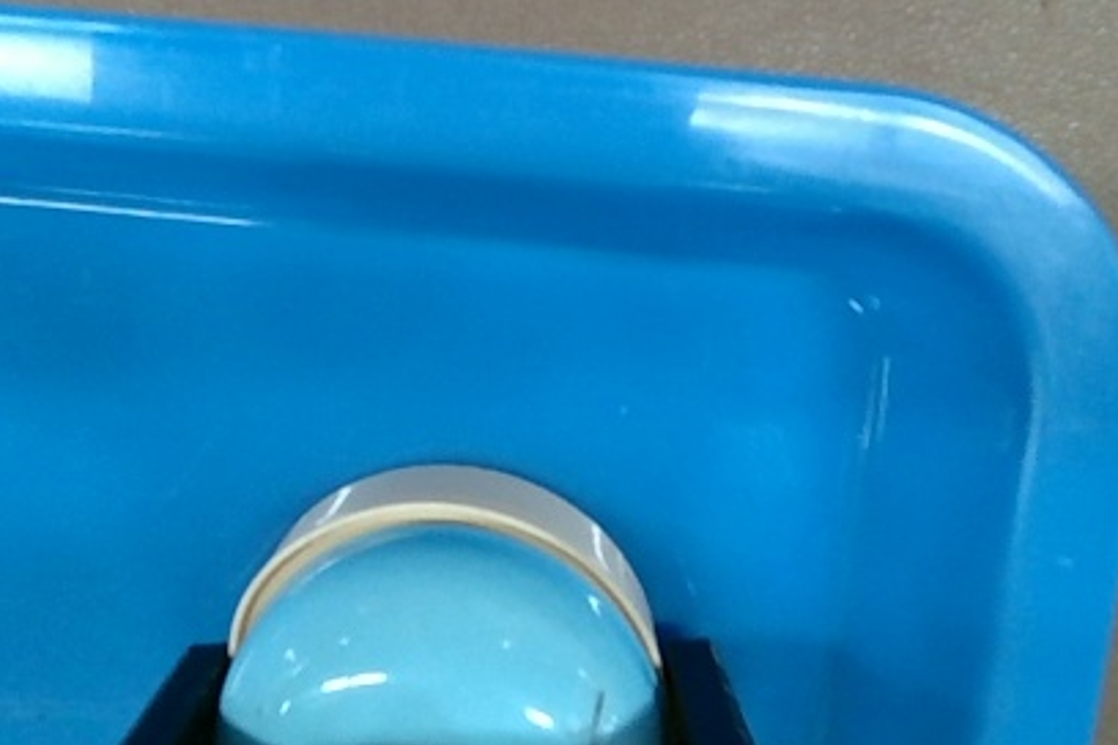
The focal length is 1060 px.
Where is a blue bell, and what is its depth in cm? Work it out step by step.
Location: (448, 724)
Edge pixels: (220, 709), (661, 709)
Size in pixels = 661 − 220 = 441 px
Physical size ≈ 5.3 cm
Distance = focal length × physical size / size in pixels = 1060 × 5.3 / 441 = 12.7 cm
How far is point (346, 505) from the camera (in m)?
0.146
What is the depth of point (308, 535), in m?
0.141
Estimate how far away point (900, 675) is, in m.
0.142
